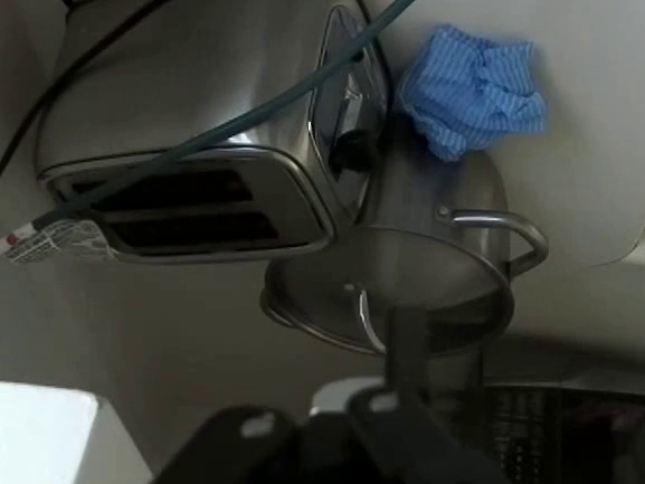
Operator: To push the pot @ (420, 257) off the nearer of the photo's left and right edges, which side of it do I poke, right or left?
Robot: left
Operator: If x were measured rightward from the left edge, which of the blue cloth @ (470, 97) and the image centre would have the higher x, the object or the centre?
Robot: the object
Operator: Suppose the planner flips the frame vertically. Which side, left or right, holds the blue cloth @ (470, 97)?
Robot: right
